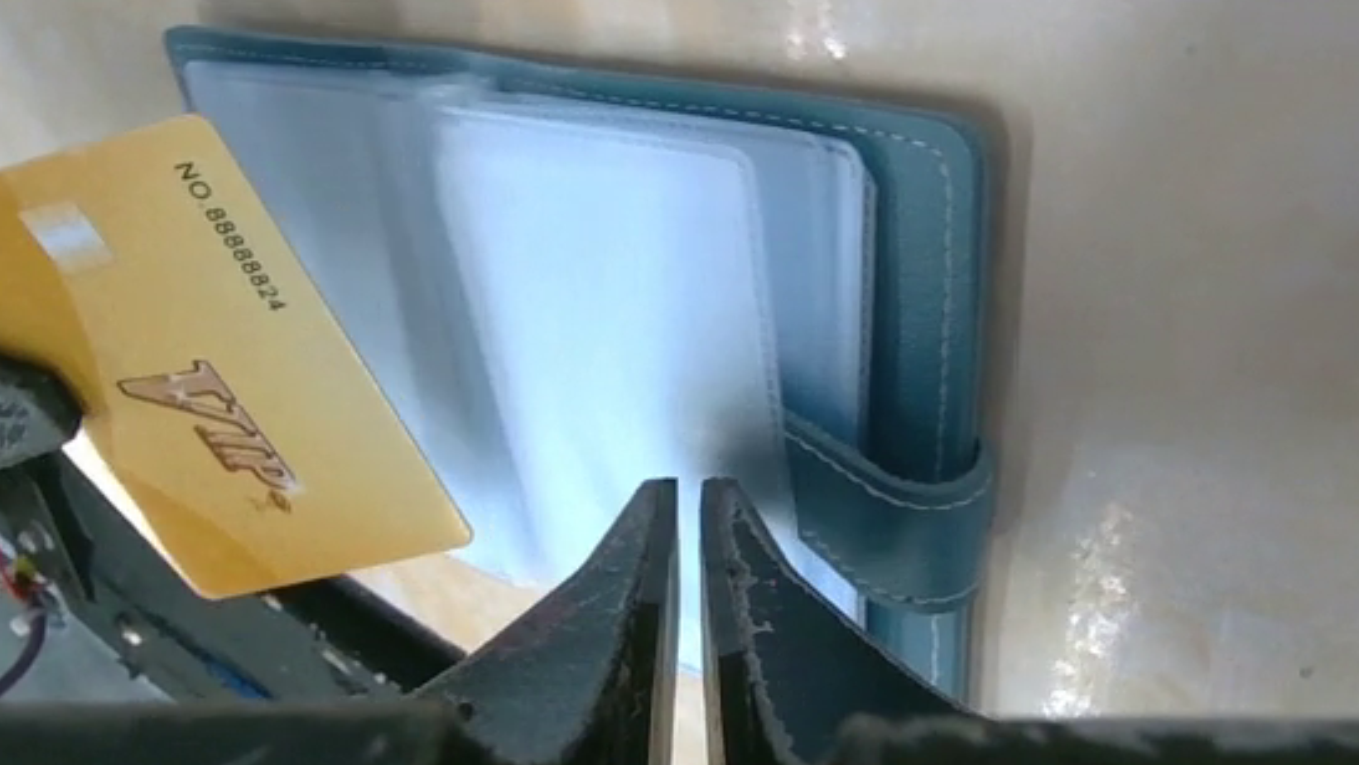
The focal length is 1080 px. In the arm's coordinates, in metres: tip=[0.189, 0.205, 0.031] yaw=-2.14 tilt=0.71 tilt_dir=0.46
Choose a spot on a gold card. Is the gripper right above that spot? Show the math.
Gold card: pixel (100, 259)
Spot straight below the gripper: (765, 433)
Offset right in the image: about -0.075 m
Offset up in the image: about 0.028 m
Image right, in the arm's axes = (cos(yaw), sin(yaw)) = (cos(-2.14), sin(-2.14)) = (-0.539, -0.842)
Image up, in the arm's axes = (-sin(yaw), cos(yaw)) = (0.842, -0.539)
Move = offset right * image right + offset up * image up = -0.075 * (-0.539, -0.842) + 0.028 * (0.842, -0.539) = (0.064, 0.048) m
Target = tip + move = (0.189, 0.205) + (0.064, 0.048) = (0.253, 0.253) m
Distance to move = sqrt(0.064^2 + 0.048^2) = 0.080 m
Lined up (within 0.02 m)? 0.080 >= 0.02, so no
